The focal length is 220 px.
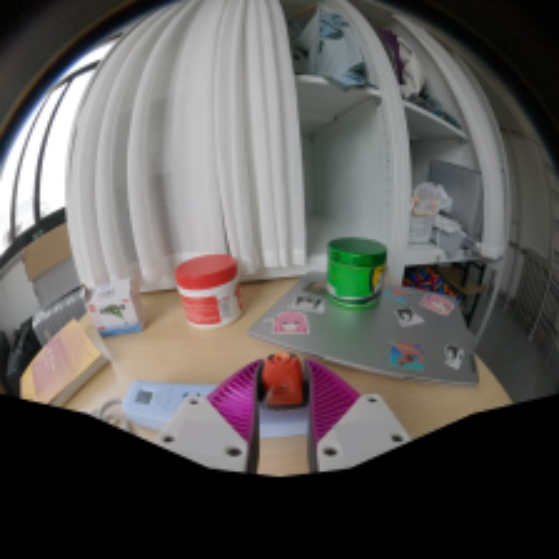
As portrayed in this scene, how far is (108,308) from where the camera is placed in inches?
10.54

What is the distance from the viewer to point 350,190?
657 millimetres

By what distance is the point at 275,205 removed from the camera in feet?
1.144

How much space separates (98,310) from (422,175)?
1.114 meters

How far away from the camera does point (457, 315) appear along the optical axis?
256mm

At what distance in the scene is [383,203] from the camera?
0.485 meters

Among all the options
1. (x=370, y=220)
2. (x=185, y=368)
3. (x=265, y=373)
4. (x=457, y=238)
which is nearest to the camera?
(x=265, y=373)

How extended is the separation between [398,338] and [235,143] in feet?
1.194

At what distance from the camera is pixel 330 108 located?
1.612 ft

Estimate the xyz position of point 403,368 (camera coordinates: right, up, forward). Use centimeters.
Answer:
(13.5, -9.8, 19.7)

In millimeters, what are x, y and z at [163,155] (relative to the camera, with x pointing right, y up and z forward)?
(-216, 228, 313)

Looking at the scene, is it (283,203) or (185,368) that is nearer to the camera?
(185,368)

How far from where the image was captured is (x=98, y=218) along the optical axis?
0.907 feet

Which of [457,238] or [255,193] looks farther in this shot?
[457,238]

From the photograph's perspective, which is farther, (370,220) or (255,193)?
(370,220)

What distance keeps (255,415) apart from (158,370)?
8.26 inches

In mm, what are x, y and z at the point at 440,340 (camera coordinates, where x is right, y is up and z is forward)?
(212, -81, 220)

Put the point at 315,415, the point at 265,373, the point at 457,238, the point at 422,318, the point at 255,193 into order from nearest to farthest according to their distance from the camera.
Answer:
1. the point at 315,415
2. the point at 265,373
3. the point at 422,318
4. the point at 255,193
5. the point at 457,238

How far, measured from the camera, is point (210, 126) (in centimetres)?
27.5

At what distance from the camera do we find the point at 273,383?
0.119 m

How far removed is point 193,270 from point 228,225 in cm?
9.3

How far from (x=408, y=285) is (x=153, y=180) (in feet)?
2.822

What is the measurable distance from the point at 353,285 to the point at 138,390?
0.298 metres
